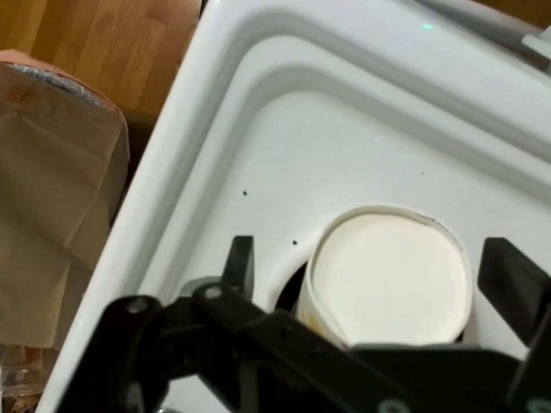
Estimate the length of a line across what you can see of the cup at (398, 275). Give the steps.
True size ≈ 6.0 cm
Endpoints: (305, 275), (471, 275)
Size in the image = 471 - 305 = 166 px
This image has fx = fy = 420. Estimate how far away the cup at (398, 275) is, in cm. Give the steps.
Distance = focal length · true size / size in the image = 420 · 6.0 / 166 = 15.2 cm
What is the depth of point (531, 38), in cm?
23.0
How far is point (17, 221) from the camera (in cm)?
34.8
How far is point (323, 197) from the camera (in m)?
0.207
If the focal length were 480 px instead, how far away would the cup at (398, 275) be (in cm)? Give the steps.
Distance = focal length · true size / size in the image = 480 · 6.0 / 166 = 17.3 cm
